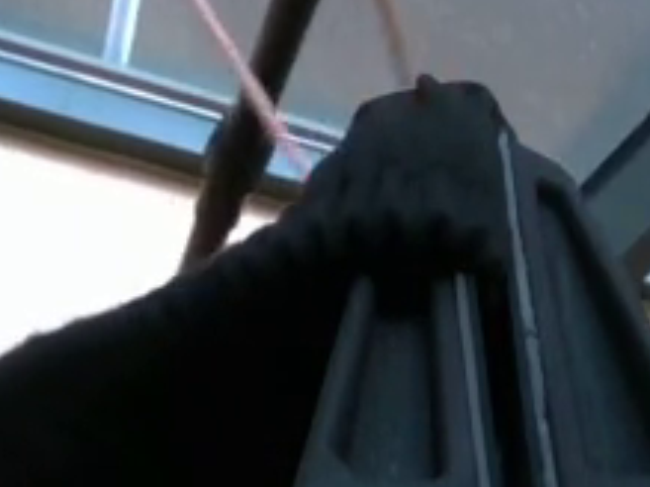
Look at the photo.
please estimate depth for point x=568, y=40 1.21 m
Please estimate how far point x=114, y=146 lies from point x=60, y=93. 0.10 m
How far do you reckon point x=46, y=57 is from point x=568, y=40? 0.73 m
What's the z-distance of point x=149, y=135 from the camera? 1.38 m
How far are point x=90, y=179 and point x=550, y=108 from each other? 0.66 m
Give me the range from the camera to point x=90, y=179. 1.38 m
